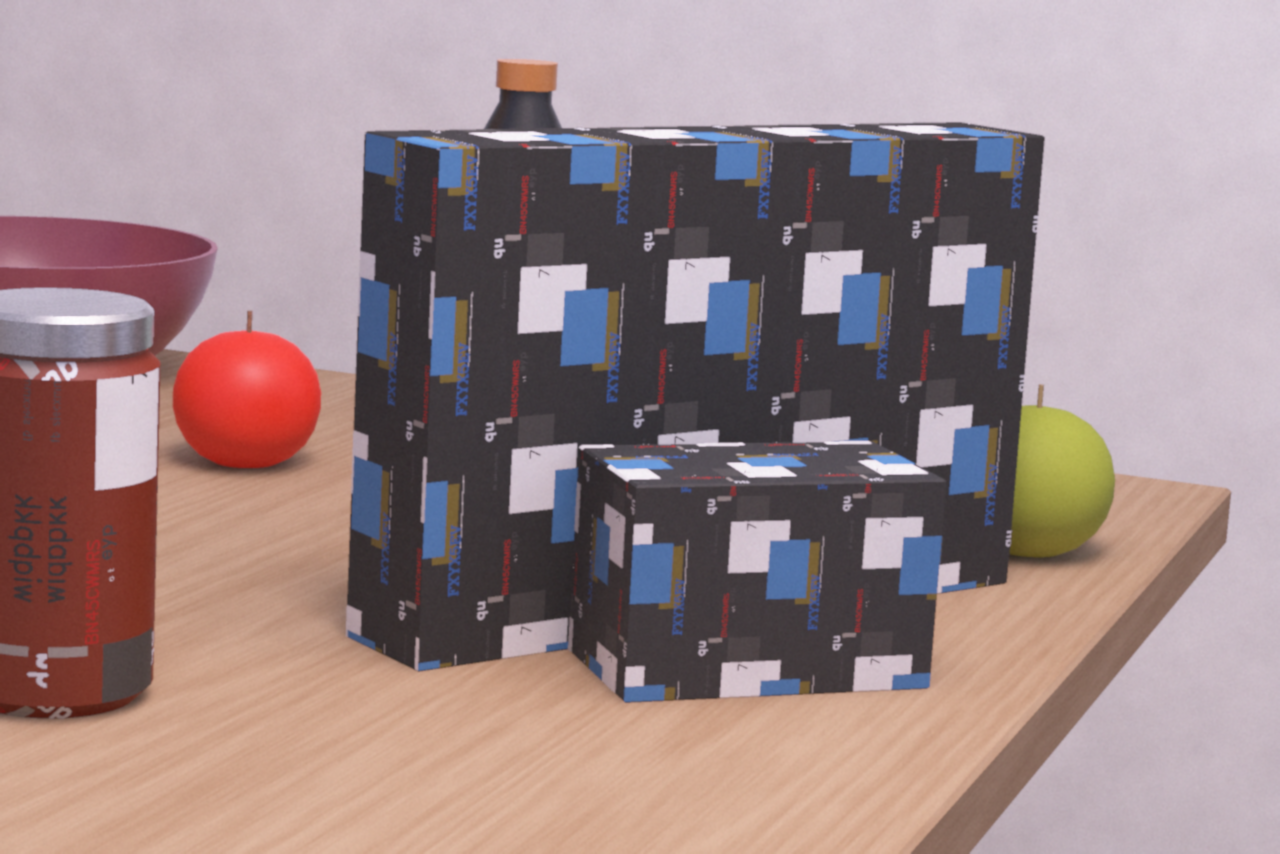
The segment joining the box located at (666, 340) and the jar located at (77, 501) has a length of 24.2 cm.
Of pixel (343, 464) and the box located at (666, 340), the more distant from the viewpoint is pixel (343, 464).
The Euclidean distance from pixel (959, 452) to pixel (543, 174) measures 24.7 cm.
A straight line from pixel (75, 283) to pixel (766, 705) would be 55.8 cm long.
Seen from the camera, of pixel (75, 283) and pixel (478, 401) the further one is pixel (75, 283).
